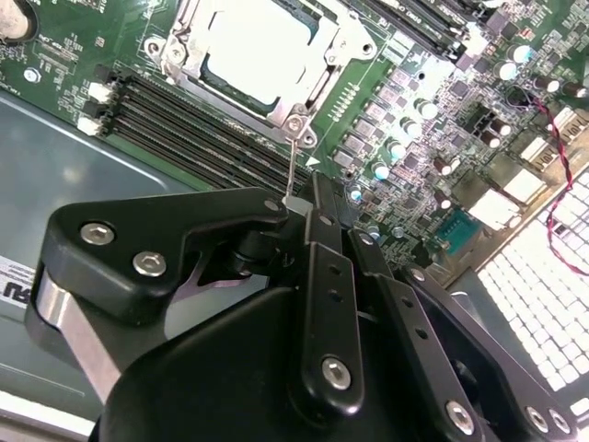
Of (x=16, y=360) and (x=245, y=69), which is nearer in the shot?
(x=245, y=69)

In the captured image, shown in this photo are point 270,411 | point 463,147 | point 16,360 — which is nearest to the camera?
point 270,411

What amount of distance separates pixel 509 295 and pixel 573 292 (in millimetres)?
30

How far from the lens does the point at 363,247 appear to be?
0.12 m

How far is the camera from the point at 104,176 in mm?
206

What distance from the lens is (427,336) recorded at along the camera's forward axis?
83 mm

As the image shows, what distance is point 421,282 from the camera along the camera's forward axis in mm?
114

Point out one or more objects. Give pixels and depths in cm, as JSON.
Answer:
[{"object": "closed cpu cover", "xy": [335, 55], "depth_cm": 18.2}, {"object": "thin locking lever", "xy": [292, 166], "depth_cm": 21.0}]

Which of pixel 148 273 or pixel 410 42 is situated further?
pixel 410 42

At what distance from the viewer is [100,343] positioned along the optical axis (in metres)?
0.07

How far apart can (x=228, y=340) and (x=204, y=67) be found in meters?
0.16

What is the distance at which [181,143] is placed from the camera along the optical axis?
0.684 feet

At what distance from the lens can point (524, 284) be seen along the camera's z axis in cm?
17.6

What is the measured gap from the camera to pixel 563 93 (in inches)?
7.44

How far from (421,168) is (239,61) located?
119mm

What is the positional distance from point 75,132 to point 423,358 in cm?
21.5

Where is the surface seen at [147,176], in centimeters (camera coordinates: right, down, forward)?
(-8.5, -2.5, 21.3)

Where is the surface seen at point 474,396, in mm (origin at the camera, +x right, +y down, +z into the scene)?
(44, 43, 88)
